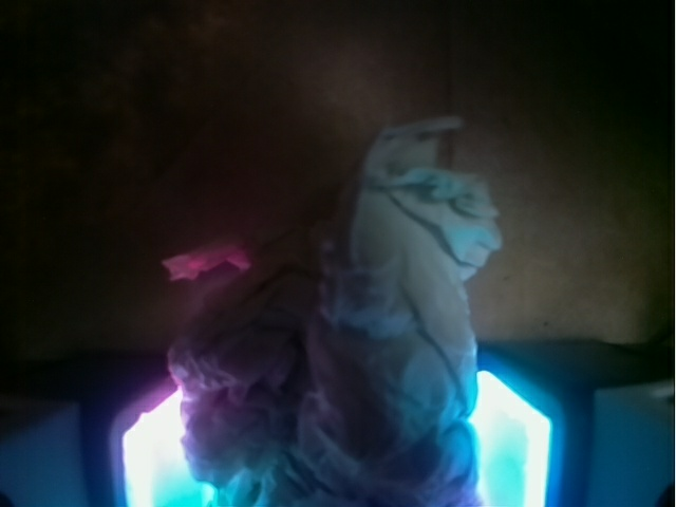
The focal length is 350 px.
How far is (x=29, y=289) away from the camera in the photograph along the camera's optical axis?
0.063 meters

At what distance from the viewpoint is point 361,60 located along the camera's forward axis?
60 millimetres

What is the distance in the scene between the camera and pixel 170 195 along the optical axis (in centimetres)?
6.2

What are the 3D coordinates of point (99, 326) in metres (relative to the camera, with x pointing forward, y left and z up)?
(0.063, 0.041, -0.013)

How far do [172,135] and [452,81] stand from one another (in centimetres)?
5.1

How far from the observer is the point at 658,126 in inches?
2.26

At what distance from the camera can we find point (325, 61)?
60 millimetres

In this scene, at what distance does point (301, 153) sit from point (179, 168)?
0.022 m

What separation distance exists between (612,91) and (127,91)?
8.8 centimetres

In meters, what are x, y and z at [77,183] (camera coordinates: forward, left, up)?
(0.062, 0.045, 0.014)

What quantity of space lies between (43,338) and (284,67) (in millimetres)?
69

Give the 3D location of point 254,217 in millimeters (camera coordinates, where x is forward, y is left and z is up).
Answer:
(61, 12, 7)

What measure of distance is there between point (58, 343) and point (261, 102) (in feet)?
0.195

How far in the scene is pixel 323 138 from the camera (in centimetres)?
6.1

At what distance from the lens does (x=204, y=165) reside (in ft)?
0.202

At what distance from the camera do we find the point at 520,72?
59 millimetres

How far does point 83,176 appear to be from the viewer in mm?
62
